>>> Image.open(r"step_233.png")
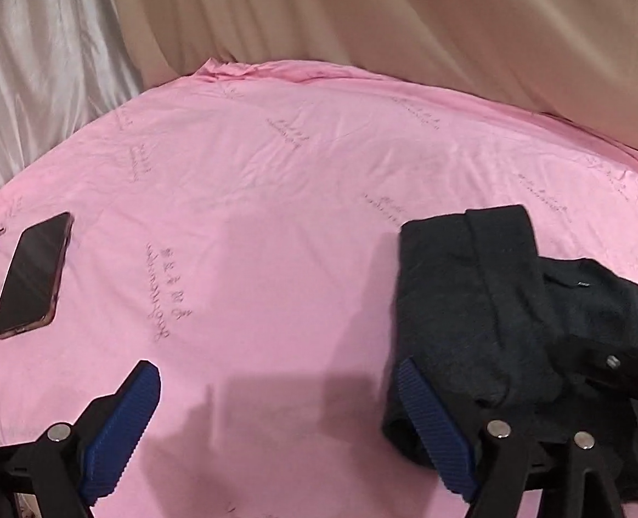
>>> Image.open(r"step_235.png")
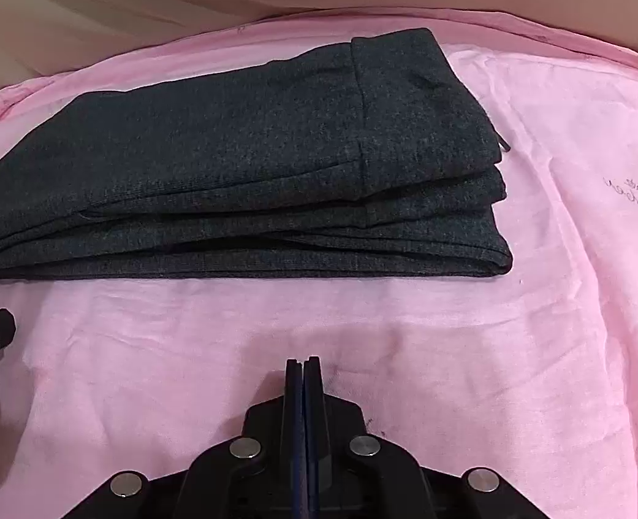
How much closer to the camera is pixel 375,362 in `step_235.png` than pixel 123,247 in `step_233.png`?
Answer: 16.8 centimetres
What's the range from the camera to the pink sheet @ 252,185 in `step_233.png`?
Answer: 34.0 centimetres
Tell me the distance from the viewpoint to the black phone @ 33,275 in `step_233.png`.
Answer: 24.0 centimetres
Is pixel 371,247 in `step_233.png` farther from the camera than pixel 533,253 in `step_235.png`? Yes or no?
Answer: Yes
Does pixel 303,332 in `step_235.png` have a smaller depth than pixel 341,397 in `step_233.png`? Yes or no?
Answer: Yes
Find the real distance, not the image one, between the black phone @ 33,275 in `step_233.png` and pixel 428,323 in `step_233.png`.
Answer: 34.3 centimetres
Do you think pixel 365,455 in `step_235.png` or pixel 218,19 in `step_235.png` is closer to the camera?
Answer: Pixel 365,455 in `step_235.png`
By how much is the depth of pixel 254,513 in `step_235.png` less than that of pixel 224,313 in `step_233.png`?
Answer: 16.8 centimetres
